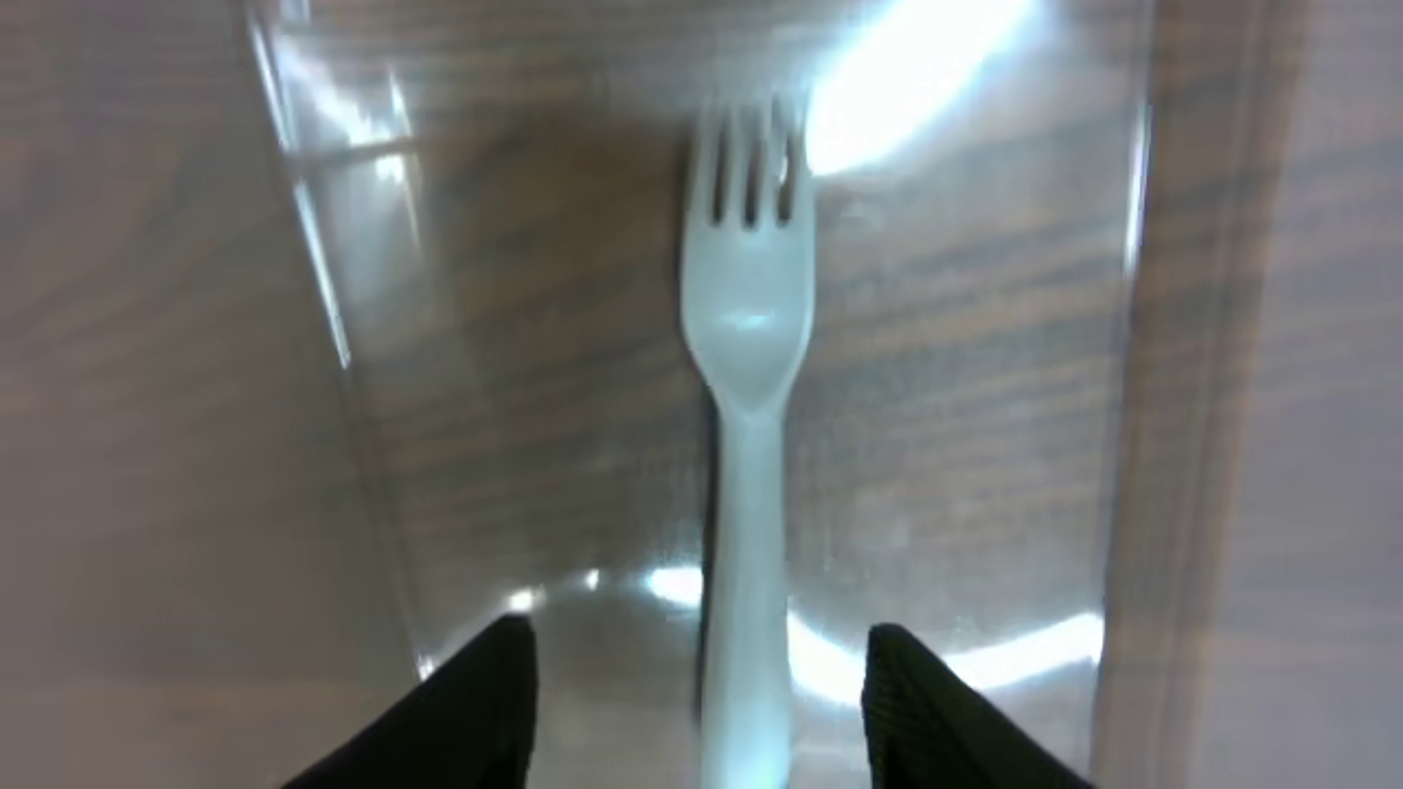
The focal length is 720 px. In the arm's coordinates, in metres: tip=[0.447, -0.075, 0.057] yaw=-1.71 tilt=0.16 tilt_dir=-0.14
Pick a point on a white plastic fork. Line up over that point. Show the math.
White plastic fork: at (748, 229)
Where the gripper would land: (701, 470)
Error right in the picture ≈ 0.009 m
Error up in the picture ≈ 0.051 m
Picture right, in the arm's axes = (cos(yaw), sin(yaw)) = (cos(-1.71), sin(-1.71)) = (-0.139, -0.990)
Picture up, in the arm's axes = (-sin(yaw), cos(yaw)) = (0.990, -0.139)
Move = error right × picture right + error up × picture up = 0.009 × (-0.139, -0.990) + 0.051 × (0.990, -0.139) = (0.049, -0.016) m
Goal = tip + move = (0.447, -0.075) + (0.049, -0.016) = (0.496, -0.091) m
Length of the move = √(0.049² + (-0.016)²) = 0.052 m
Lined up to begin with (within 0.02 m)? 0.052 ≥ 0.02, so no
